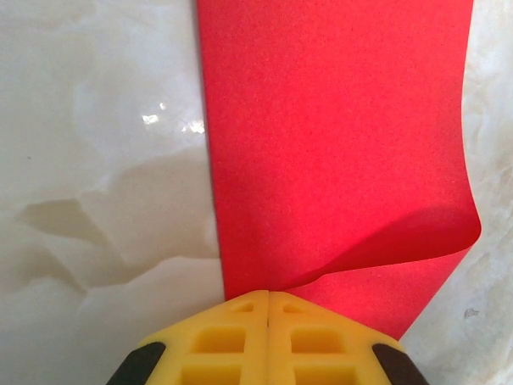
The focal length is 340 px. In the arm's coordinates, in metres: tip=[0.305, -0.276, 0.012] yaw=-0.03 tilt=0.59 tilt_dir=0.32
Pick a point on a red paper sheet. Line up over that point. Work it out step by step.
Red paper sheet: at (332, 77)
Where the gripper would land: (266, 306)
Gap right in the picture ≈ 0.019 m
Gap up in the picture ≈ 0.062 m
Picture right, in the arm's axes = (cos(yaw), sin(yaw)) = (cos(-0.03), sin(-0.03)) = (1.000, -0.030)
Picture up, in the arm's axes = (-sin(yaw), cos(yaw)) = (0.030, 1.000)
Move = gap right × picture right + gap up × picture up = 0.019 × (1.000, -0.030) + 0.062 × (0.030, 1.000) = (0.021, 0.061) m
Goal = tip + move = (0.305, -0.276) + (0.021, 0.061) = (0.326, -0.215) m
Distance to move = √(0.021² + 0.061²) = 0.065 m
Lined up to begin with (within 0.02 m)? 0.065 ≥ 0.02, so no
